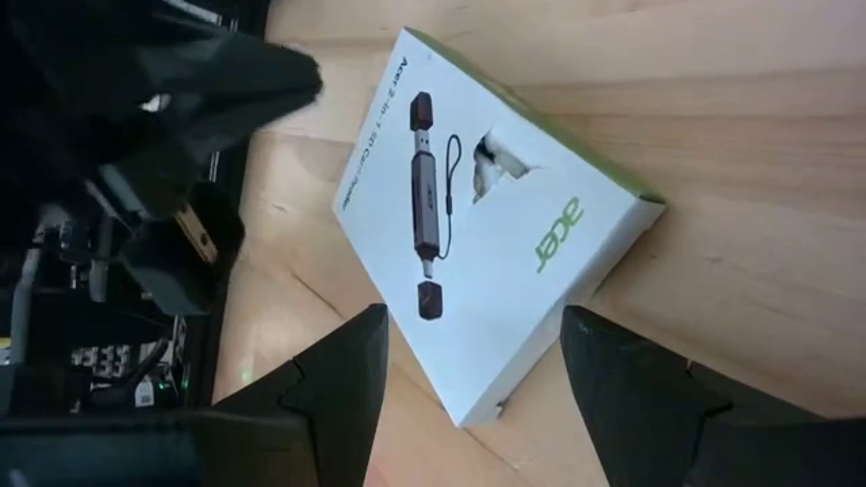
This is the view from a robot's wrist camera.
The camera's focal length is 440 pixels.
Determine the left-right offset of the box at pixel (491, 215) from the fingertips.
0.4 cm right
How far is the box from the tool's pointing line, up or down, in the wrist camera image?
a: 2.4 cm up
b: 2.4 cm down
a: 2.4 cm up
How far from the camera would you say the box is?
a: 44.4 cm
b: 5.9 cm
c: 22.6 cm
d: 11.5 cm
d: 11.5 cm
